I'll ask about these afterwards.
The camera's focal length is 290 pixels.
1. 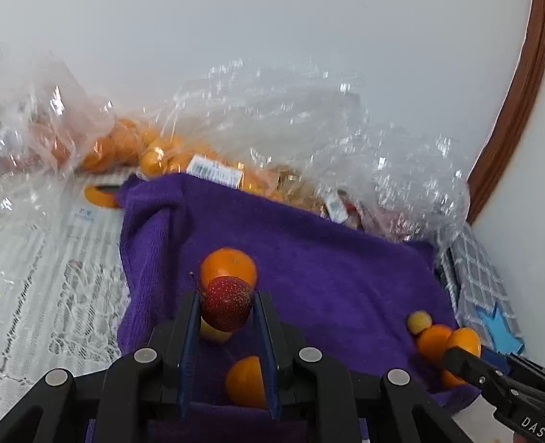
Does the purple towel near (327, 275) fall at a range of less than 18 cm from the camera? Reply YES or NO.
NO
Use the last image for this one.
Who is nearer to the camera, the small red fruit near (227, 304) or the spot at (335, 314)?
the small red fruit near (227, 304)
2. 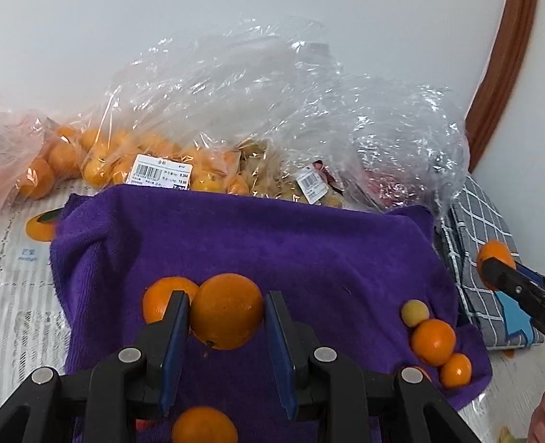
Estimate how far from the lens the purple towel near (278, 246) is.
about 26.9 cm
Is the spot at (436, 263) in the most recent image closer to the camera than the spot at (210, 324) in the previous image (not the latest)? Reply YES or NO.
NO
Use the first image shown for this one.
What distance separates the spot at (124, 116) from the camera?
about 30.6 cm
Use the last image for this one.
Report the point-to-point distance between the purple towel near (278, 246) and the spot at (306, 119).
about 15.5 cm
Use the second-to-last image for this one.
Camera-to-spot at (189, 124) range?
about 31.0 cm
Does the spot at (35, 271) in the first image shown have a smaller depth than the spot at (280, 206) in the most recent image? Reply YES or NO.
YES
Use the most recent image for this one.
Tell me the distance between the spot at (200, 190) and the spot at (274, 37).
about 14.7 cm
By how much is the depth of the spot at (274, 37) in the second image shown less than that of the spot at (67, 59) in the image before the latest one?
5.3 cm
